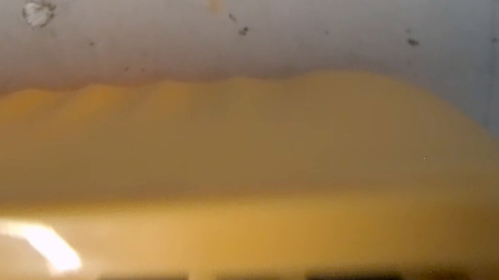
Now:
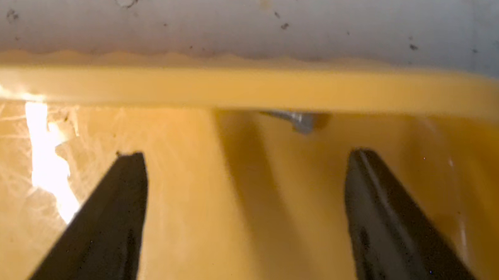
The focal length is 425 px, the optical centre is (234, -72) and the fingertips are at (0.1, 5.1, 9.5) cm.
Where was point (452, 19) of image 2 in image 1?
[462, 1]
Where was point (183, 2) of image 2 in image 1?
[110, 13]
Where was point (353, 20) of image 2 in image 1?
[332, 15]
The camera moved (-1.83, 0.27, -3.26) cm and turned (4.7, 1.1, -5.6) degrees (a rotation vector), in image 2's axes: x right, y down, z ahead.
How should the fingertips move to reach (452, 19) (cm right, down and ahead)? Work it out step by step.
Match in image 1: (462, 1)
Lens distortion: small
Without the rotation = (462, 1) rotated by (-4.7, -1.1, 5.6) degrees = (446, 58)
Disparity in y = 58 - 19 = 39 px
Pixels from centre = 58 - (-72) = 130 px
Depth = (focal length × move down - pixels from centre × move ahead) / disparity = (425 × 0.27 - 130 × (-3.26)) / 39 = (114.75 - (-423.8)) / 39 = 538.55 / 39 = 13.8 cm
Right of the camera ≈ 7.1 cm
Down from the camera ≈ 2.8 cm
From the fingertips = (right, down, depth) - fingertips = (7.1, 2.8, 13.8) - (0.1, 5.1, 9.5) = (7.0, -2.3, 4.3) cm
Between the fingers? no
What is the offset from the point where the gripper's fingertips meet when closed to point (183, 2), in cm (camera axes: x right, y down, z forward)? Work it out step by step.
Match in image 1: (110, 13)
Lens distortion: small
Without the rotation = (110, 13) rotated by (-4.7, -1.1, 5.6) degrees = (89, 37)
Disparity in x = 89 - 183 = -94 px
Pixels from centre = 89 - 234 = -145 px
Depth = (focal length × move right - pixels from centre × move ahead) / disparity = (425 × (-1.83) - (-145) × (-3.26)) / (-94) = (-777.75 - 472.7) / (-94) = -1250.45 / (-94) = 13.3 cm
Right of the camera = (x - centre x) × depth / focal length = (183 - 234) × 13.3 / 425 = -1.6 cm
Down from the camera = (y - centre y) × depth / focal length = (2 - (-72)) × 13.3 / 425 = 2.3 cm
From the fingertips = (right, down, depth) - fingertips = (-1.6, 2.3, 13.3) - (0.1, 5.1, 9.5) = (-1.7, -2.8, 3.8) cm
Between the fingers? no
